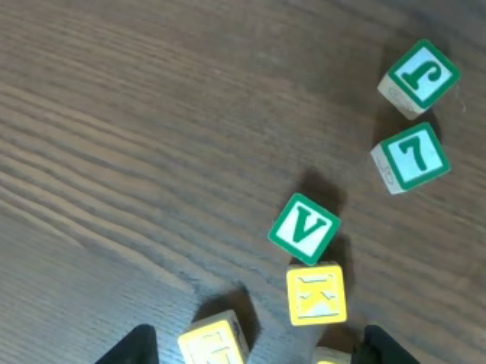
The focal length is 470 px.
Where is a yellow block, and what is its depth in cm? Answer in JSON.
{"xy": [314, 282], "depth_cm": 25.5}
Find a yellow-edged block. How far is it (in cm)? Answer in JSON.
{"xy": [211, 343], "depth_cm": 25.7}
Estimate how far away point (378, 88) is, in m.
0.287
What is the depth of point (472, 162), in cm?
28.2
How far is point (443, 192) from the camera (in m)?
0.282
